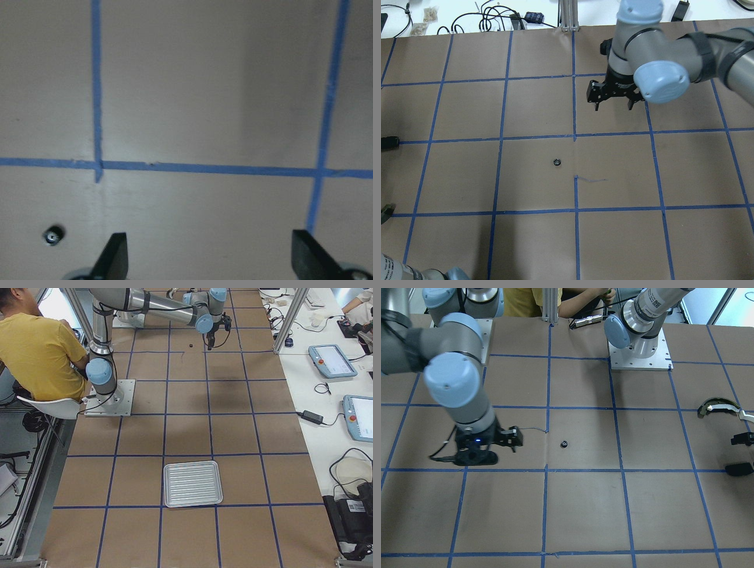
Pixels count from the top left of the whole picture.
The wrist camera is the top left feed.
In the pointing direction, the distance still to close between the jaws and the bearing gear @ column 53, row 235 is 6.4 inches.
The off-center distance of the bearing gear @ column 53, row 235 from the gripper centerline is 6.9 inches to the left.
